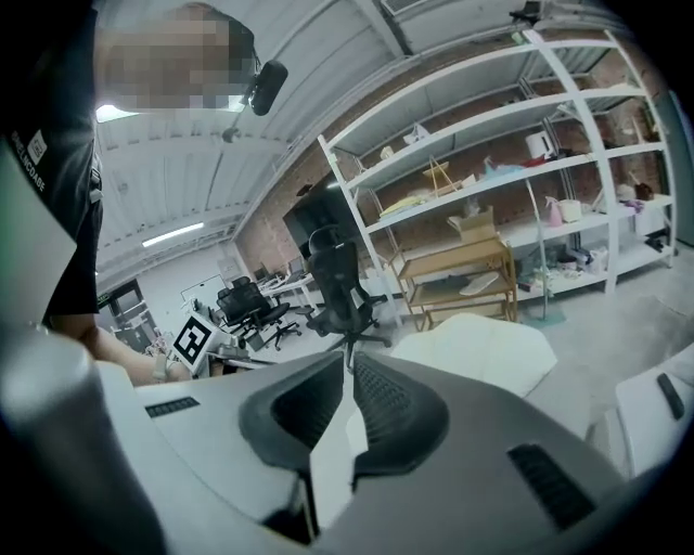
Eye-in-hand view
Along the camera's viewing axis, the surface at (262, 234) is 363.8 cm out.
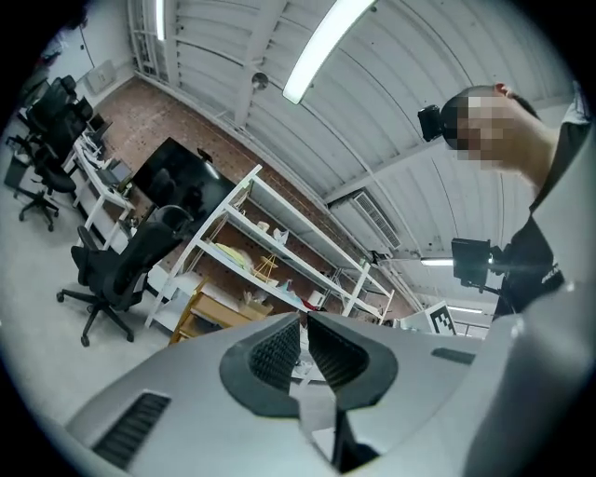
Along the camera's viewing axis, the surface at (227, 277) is 178.1 cm out.
